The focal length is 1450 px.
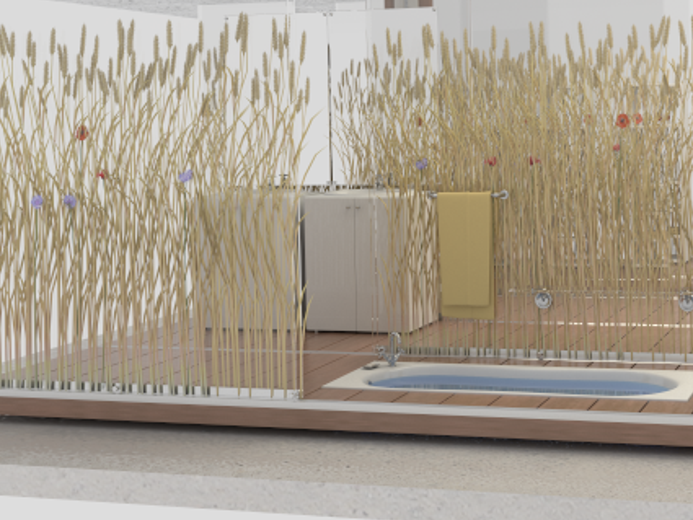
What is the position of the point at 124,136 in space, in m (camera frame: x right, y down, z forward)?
(-1.01, -0.57, 6.71)

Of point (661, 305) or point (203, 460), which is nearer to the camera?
point (203, 460)

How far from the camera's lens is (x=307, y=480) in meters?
5.81

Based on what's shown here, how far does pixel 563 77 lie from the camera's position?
283 inches

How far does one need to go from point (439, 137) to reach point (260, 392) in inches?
68.1

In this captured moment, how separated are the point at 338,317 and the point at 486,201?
5.09 ft

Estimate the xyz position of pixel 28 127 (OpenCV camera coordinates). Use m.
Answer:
(-1.48, -0.62, 6.88)

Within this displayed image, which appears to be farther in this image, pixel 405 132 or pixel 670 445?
pixel 405 132

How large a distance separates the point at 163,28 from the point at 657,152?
2.47m

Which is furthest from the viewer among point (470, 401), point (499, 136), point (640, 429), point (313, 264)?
point (313, 264)

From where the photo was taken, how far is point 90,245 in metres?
6.82

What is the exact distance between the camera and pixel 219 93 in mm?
6507

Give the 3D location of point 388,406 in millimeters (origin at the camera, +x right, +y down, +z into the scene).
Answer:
(188, 635, 6380)

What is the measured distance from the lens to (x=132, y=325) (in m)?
6.78

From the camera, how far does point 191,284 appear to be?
6.65 m

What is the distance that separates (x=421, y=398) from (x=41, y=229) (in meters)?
1.96

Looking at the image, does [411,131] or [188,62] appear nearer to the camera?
[188,62]

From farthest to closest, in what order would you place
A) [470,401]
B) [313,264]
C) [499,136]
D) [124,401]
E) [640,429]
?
1. [313,264]
2. [499,136]
3. [124,401]
4. [470,401]
5. [640,429]

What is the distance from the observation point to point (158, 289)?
22.0 ft

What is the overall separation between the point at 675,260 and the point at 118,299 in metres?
2.69

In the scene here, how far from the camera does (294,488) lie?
5808 mm

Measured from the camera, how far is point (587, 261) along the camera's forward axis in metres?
7.24

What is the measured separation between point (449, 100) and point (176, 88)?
1.54 m
